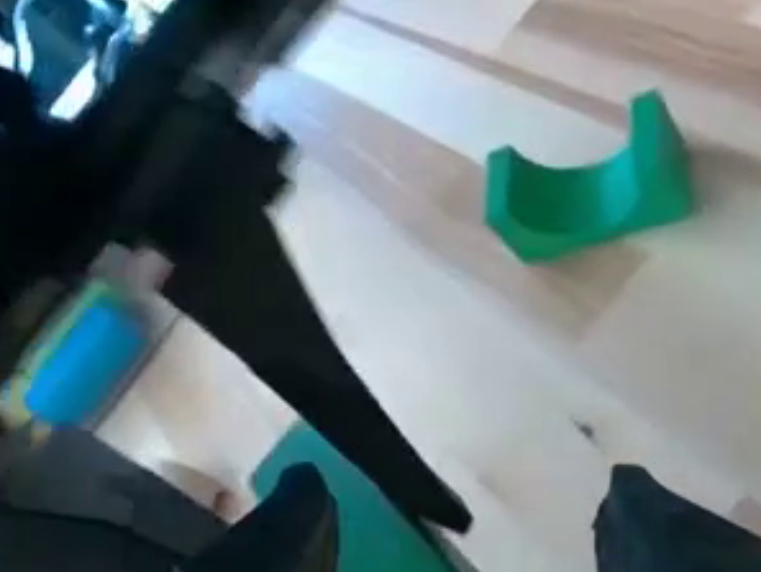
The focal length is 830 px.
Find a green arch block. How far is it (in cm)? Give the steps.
Position in the image: (559, 209)
Edge pixels: (489, 222), (683, 148)
Apparent size = √((683 - 489)² + (222 - 148)²) = 208 px
Actual size ≈ 6.4 cm
Depth = focal length · actual size / apparent size = 830 · 6.4 / 208 = 25.5 cm
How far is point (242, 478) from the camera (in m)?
0.329
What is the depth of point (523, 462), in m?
0.256
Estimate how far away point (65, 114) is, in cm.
12.6
